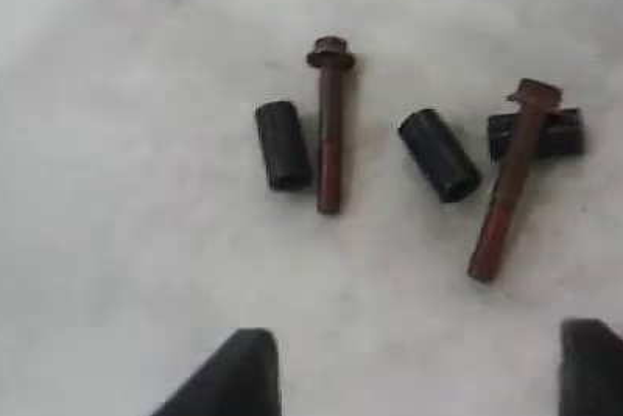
The distance from the brown bolt at 536,97 to the short black metal sleeve at 447,167 is 4.1 cm.
Lengthwise, the short black metal sleeve at 447,167 comes in at around 3.6 cm.
For the short black metal sleeve at 447,167, the width is 1.7 cm.
